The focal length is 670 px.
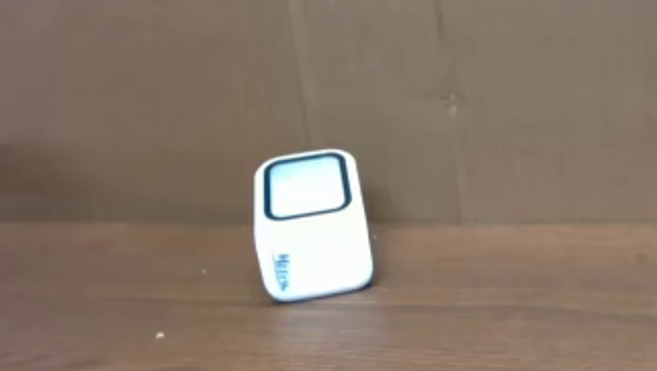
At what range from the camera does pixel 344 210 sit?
54.8 cm

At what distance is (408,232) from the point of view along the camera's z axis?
64.1 centimetres

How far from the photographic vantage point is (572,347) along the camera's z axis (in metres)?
0.41

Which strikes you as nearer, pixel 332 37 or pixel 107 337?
pixel 107 337

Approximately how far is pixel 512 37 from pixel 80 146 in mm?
515

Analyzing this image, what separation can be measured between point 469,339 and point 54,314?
0.37 m

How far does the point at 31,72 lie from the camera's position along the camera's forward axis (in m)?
0.82

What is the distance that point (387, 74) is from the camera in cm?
62.7

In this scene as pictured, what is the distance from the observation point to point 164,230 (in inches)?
30.09

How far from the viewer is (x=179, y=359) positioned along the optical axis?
0.50 meters

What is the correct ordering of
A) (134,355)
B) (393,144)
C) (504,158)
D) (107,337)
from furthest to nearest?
(393,144) → (504,158) → (107,337) → (134,355)

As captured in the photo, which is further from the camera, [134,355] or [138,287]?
[138,287]

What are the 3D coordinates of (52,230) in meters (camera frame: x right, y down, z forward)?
(-0.311, 0.055, 0.828)

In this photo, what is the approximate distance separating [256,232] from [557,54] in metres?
0.29

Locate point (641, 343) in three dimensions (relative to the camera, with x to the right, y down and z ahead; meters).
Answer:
(0.206, 0.103, 0.403)

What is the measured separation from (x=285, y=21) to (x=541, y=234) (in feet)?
1.02

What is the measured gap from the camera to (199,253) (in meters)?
0.69

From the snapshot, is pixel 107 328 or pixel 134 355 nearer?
pixel 134 355

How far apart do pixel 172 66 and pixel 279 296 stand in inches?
11.76

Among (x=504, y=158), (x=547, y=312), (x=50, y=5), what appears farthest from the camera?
(x=50, y=5)

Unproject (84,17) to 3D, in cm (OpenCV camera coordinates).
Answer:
(-24.3, -17.0, 75.5)

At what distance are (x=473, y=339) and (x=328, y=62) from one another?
314 millimetres

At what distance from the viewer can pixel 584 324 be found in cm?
43.7
